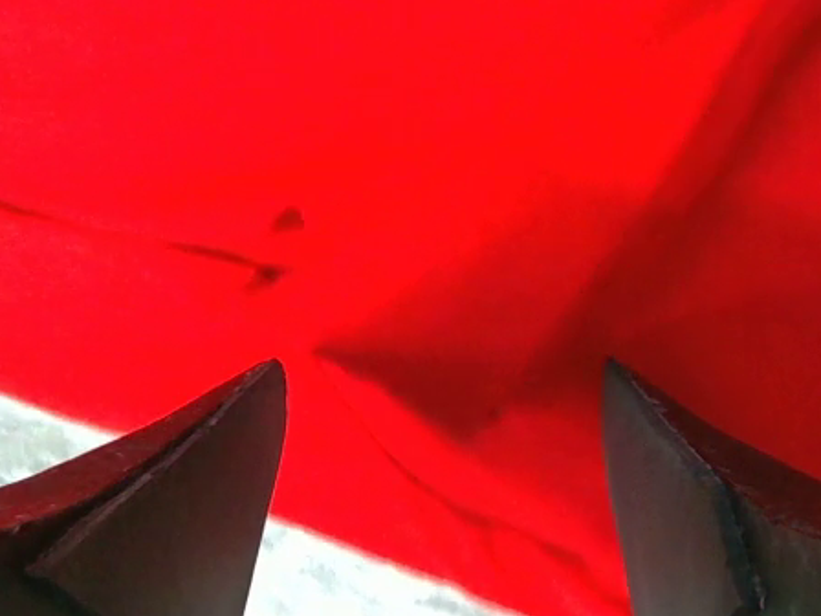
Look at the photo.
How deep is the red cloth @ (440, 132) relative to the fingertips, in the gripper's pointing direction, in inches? roughly 1.6 in
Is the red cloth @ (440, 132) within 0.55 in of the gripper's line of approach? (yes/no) no
